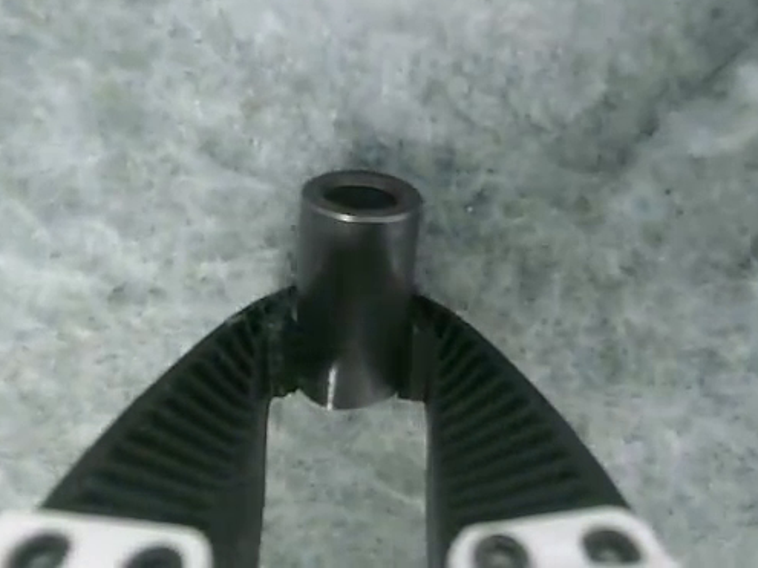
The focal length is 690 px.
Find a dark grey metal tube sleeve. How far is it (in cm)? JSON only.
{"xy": [360, 216], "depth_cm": 9.9}
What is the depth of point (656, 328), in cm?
12.7
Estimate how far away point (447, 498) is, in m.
0.08
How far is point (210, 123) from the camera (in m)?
0.11
